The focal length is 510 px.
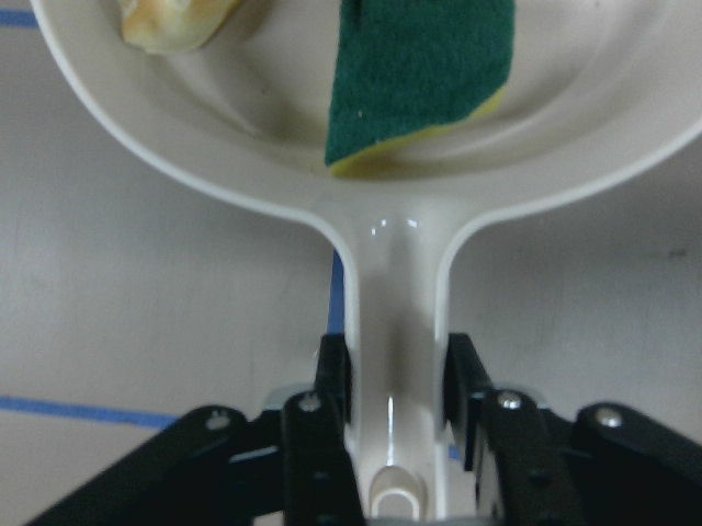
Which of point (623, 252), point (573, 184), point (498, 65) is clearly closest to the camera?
point (573, 184)

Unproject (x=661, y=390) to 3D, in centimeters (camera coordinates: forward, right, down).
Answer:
(28.4, 17.2, 7.2)

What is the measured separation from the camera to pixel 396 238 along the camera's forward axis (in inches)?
5.99

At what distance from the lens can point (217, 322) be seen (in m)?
0.295

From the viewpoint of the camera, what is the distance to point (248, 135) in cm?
18.0

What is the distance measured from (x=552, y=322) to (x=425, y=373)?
0.168m

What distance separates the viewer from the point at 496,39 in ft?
0.568

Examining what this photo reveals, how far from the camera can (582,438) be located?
4.07 inches

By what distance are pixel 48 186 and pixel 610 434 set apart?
0.320m

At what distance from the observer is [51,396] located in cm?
30.1

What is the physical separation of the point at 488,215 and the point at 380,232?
0.105 feet

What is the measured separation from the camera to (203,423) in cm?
10.3

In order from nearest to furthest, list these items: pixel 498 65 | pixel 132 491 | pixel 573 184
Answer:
pixel 132 491 → pixel 573 184 → pixel 498 65

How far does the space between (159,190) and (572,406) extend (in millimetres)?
267

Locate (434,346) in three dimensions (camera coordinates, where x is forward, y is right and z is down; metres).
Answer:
(0.146, 0.023, 0.024)

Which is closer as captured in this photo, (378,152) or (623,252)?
(378,152)

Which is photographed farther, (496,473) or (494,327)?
(494,327)

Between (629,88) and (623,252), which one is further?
(623,252)

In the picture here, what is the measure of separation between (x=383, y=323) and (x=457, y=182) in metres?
0.051

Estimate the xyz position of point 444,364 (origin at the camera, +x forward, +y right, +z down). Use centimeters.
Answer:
(14.5, 2.5, 2.9)

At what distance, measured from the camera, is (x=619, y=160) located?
143 mm

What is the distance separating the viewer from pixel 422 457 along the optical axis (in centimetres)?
14.5

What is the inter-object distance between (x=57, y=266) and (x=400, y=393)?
0.245 metres
